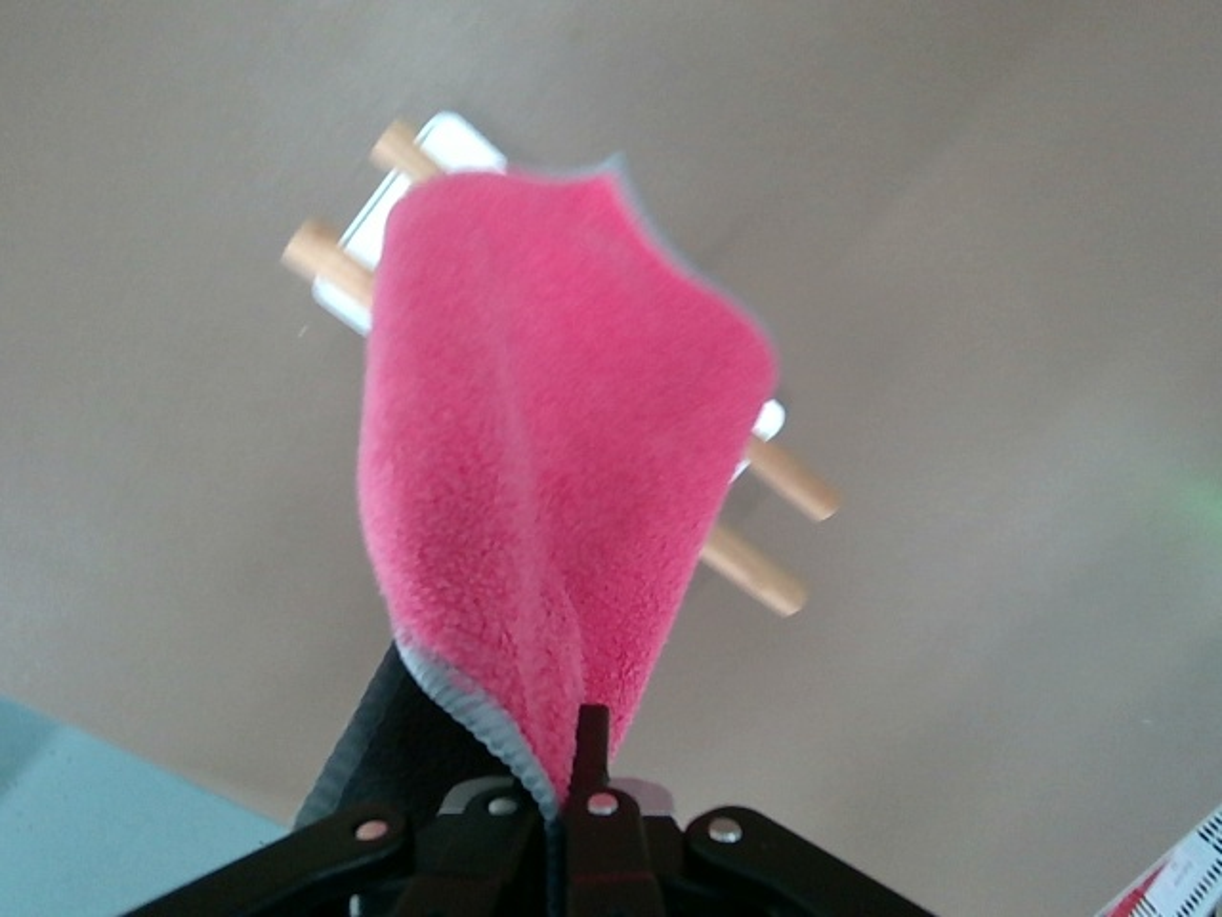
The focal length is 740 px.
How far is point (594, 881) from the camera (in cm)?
9.1
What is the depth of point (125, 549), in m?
0.376
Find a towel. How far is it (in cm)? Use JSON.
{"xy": [566, 390], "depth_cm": 20.0}
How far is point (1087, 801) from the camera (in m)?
0.593
